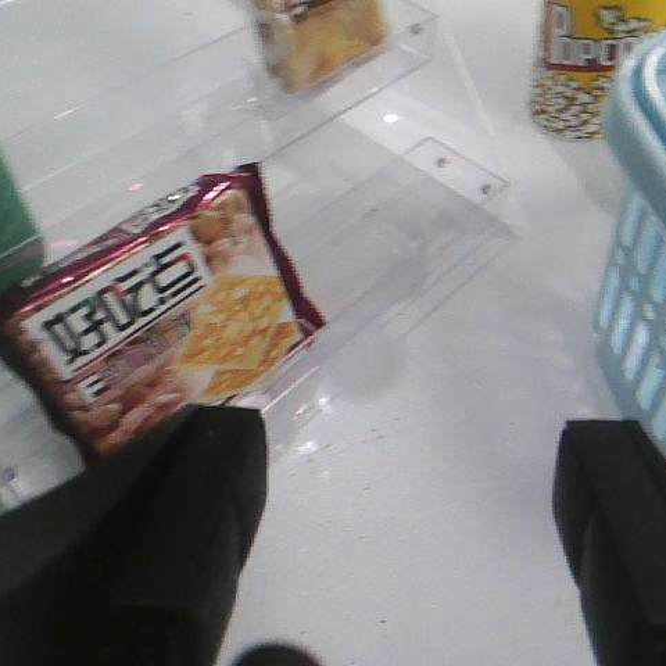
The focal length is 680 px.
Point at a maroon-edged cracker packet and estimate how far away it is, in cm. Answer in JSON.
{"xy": [181, 308], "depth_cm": 33.6}
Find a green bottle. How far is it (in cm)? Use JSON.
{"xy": [9, 243], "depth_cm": 30.9}
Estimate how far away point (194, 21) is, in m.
0.676
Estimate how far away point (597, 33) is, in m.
0.484
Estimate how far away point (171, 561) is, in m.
0.079
